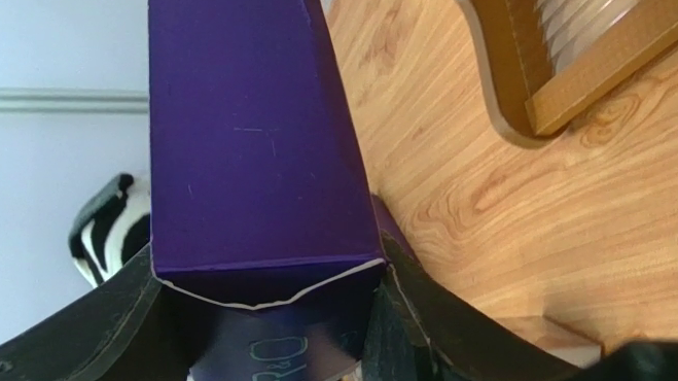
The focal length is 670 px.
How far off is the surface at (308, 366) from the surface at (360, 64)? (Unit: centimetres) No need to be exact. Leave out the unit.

61

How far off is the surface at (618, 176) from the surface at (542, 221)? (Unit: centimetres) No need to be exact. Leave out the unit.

7

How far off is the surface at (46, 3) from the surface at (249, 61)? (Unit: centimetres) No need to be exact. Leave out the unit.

76

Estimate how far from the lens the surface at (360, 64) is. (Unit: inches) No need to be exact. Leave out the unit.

28

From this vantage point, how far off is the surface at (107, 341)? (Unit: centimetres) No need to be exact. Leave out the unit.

8

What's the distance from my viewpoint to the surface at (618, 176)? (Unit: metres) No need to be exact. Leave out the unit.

0.32

